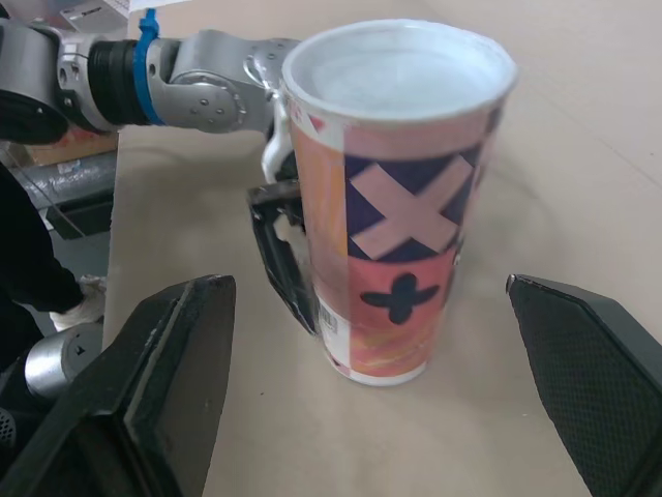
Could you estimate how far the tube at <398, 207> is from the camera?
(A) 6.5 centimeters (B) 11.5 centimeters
(B) 11.5 centimeters
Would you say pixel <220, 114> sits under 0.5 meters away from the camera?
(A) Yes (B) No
(A) Yes
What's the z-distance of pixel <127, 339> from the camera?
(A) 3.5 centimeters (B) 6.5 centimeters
(B) 6.5 centimeters
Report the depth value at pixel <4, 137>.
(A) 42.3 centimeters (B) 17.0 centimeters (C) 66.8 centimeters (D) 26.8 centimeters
(D) 26.8 centimeters
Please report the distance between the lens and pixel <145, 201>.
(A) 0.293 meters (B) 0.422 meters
(A) 0.293 meters
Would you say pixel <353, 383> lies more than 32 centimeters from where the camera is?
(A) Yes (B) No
(B) No
